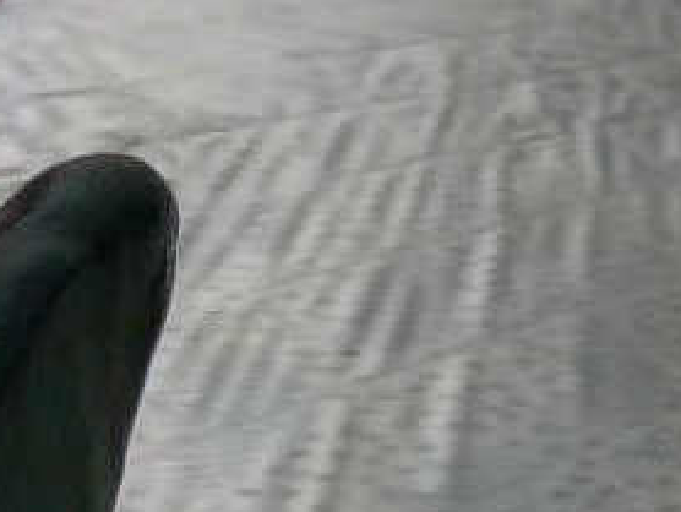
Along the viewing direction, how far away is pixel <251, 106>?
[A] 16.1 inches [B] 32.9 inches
B
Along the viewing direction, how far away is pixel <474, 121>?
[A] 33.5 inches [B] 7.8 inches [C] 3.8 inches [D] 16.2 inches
A
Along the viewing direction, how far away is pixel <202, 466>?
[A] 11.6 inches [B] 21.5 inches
B
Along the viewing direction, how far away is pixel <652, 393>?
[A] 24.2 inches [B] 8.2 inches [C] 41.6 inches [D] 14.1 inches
A
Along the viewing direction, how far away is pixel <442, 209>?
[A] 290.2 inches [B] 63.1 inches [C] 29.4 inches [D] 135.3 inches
C
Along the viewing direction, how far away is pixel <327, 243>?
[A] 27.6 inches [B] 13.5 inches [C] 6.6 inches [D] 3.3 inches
A
